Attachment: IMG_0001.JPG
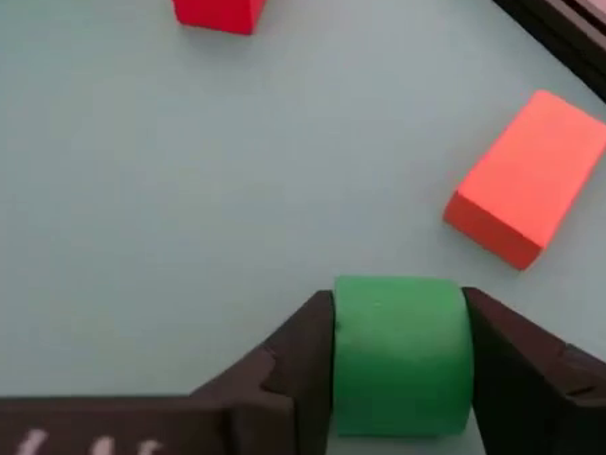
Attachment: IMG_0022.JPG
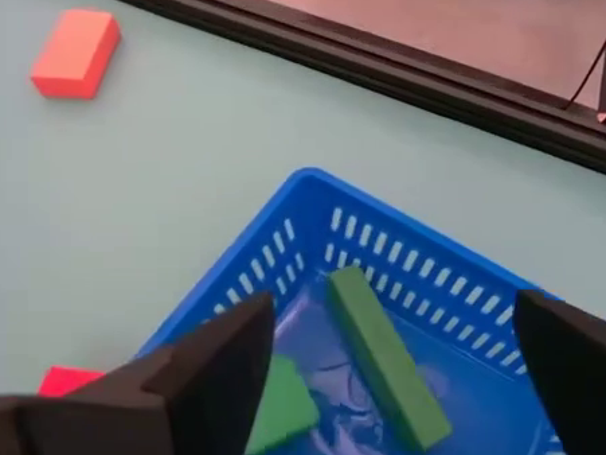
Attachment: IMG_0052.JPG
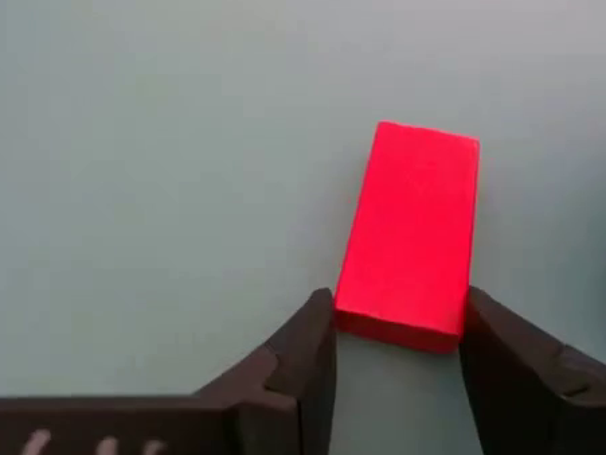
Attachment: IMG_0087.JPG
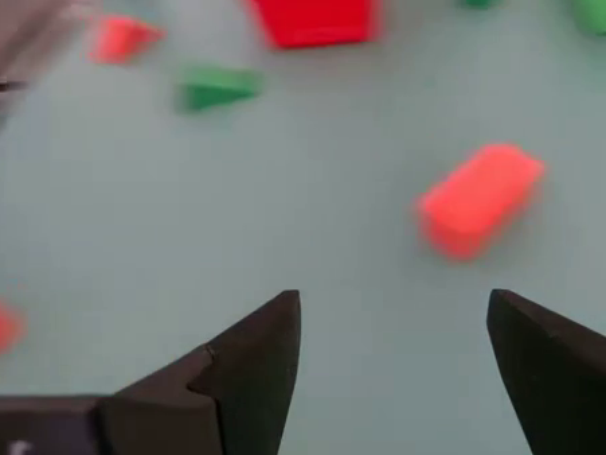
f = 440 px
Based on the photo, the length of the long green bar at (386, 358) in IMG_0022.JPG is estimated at 7.4 cm.
